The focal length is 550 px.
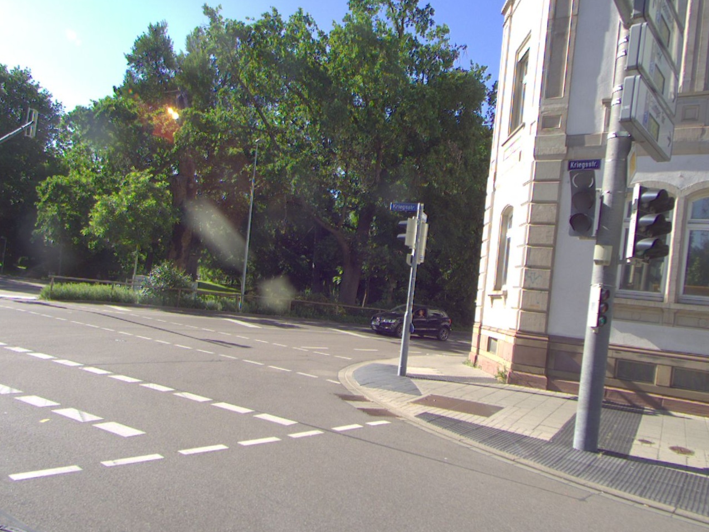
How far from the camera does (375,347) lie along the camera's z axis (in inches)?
727

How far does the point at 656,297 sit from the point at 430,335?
14.4 m

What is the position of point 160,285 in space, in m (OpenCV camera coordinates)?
(-8.81, 0.85, 24.77)

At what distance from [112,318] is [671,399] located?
14.9 m

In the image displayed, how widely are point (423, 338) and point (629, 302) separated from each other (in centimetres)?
1497

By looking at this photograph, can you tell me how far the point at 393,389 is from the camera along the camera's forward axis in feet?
31.7

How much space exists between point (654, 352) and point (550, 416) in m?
3.02

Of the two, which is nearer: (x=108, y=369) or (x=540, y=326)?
(x=108, y=369)

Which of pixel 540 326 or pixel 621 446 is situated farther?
pixel 540 326

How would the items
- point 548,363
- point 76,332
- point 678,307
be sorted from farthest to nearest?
point 76,332, point 548,363, point 678,307

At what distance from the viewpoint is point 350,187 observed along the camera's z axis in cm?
3523

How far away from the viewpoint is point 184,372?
8.88 meters

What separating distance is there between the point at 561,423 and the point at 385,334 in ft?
53.6

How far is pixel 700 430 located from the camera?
8.32 metres

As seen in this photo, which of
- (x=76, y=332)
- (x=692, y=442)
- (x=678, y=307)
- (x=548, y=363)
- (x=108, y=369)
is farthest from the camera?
(x=76, y=332)

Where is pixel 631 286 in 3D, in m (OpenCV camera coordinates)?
(5.22, 0.39, 10.51)

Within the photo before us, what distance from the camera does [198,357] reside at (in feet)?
35.6

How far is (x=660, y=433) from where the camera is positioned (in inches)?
312

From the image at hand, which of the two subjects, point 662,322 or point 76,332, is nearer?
point 662,322

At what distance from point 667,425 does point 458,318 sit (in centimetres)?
2750

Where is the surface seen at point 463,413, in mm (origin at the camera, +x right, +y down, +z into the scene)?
(1614, 2107, 8097)

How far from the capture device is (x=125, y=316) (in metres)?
18.0

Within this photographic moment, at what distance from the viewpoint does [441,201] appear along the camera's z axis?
30.3 metres
